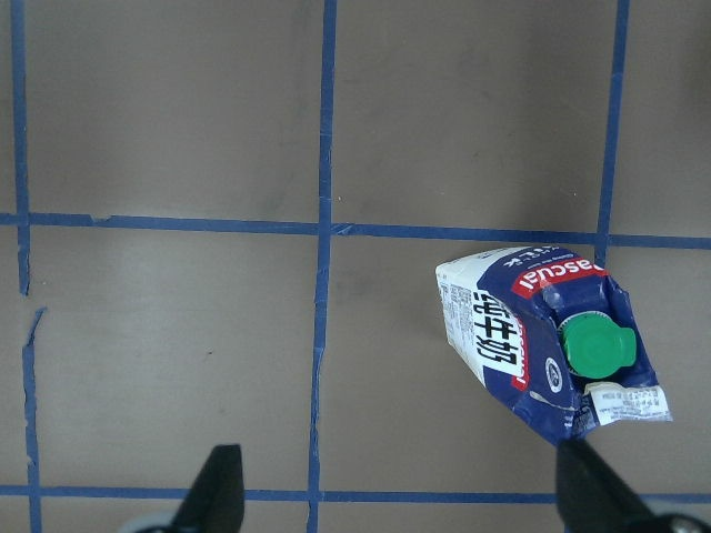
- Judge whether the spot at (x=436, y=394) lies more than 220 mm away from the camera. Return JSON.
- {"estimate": true}
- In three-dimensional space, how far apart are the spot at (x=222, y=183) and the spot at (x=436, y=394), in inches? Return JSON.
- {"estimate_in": 10.1}
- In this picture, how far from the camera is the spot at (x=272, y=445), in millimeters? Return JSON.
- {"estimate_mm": 453}
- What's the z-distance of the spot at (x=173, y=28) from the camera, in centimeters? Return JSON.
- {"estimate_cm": 40.3}
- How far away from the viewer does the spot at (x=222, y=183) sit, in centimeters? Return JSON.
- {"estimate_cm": 42.1}
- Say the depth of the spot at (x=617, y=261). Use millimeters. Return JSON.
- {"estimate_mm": 443}
